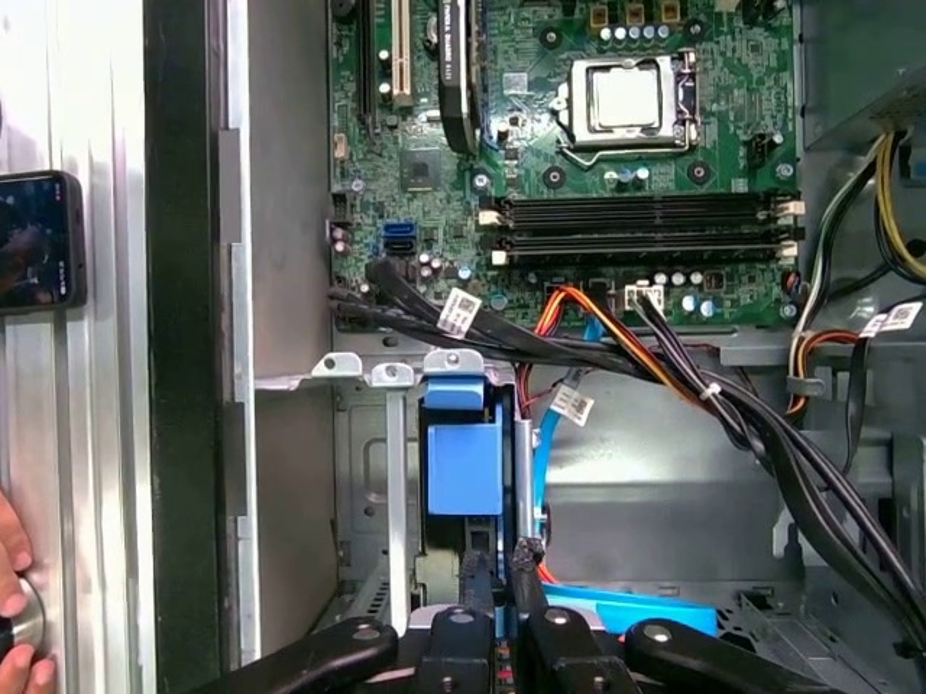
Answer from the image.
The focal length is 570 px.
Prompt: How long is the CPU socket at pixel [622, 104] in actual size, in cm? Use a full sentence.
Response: End to end, the CPU socket at pixel [622, 104] spans about 7.2 centimetres.

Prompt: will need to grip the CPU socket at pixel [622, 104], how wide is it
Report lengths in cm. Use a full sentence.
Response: Width-wise, the CPU socket at pixel [622, 104] comes in at 4.9 centimetres.

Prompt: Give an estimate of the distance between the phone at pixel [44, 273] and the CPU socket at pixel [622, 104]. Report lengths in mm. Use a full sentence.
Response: The phone at pixel [44, 273] and the CPU socket at pixel [622, 104] are 334 millimetres apart.

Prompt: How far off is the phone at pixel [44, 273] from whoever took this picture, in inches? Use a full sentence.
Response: From the lens, the phone at pixel [44, 273] is about 12.8 inches away.

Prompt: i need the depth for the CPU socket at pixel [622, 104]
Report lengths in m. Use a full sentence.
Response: From the lens, the CPU socket at pixel [622, 104] is about 0.293 metres away.

